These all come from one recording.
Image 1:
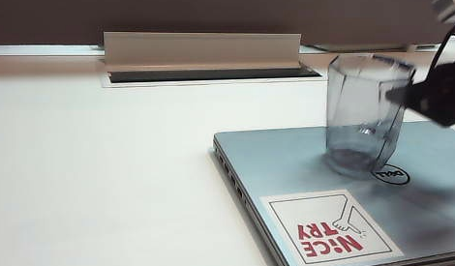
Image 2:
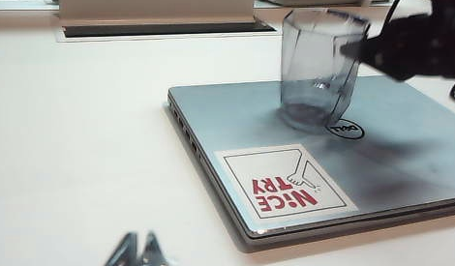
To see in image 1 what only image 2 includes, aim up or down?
down
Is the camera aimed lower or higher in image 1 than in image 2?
higher
